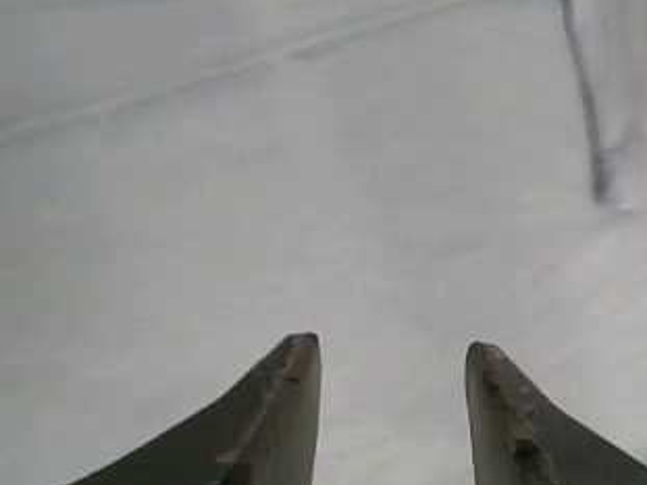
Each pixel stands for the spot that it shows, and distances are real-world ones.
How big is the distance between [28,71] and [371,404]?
0.550 ft

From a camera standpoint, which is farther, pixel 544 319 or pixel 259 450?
pixel 544 319

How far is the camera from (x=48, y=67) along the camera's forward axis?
242 mm

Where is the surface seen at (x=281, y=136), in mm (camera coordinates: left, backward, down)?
(14, -281, -36)

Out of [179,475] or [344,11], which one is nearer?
[179,475]

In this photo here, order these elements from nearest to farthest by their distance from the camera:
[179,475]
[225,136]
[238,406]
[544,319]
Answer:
[179,475], [238,406], [225,136], [544,319]

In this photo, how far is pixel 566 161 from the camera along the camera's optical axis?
1.153ft

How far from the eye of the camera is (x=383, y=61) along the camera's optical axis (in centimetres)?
29.8

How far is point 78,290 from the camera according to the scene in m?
0.253

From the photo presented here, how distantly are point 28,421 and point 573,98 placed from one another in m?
0.250

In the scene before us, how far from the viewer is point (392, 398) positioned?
31.7 centimetres

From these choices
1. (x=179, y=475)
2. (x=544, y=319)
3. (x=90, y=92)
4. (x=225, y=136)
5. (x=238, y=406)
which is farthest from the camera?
(x=544, y=319)

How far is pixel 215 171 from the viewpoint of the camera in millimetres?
271

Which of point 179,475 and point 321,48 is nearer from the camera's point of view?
point 179,475

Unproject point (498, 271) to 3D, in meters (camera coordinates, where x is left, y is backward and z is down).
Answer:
(-0.074, -0.338, 0.012)

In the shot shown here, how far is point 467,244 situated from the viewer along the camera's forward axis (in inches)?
12.88

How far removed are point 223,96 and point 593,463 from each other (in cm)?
20.6

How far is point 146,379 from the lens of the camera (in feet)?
0.875

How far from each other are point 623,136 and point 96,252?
0.242 metres

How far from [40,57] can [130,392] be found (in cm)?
10.5

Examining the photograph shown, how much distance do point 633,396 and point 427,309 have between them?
143mm

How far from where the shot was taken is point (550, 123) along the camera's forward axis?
344mm

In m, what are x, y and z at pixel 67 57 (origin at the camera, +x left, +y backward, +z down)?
(0.074, -0.244, -0.054)
